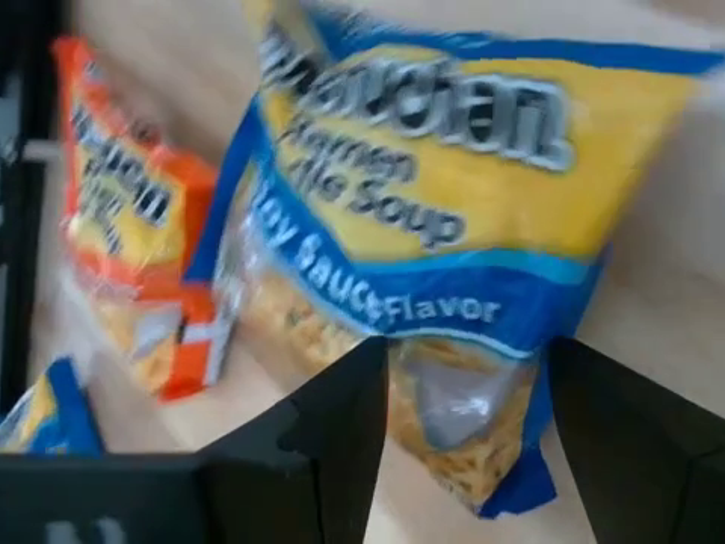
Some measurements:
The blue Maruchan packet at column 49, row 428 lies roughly 348 mm from the fingertips.
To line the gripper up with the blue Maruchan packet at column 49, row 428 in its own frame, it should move 263 mm left and 153 mm down.
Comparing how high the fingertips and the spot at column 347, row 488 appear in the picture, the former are higher.
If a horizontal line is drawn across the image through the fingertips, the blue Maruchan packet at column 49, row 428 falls below it.
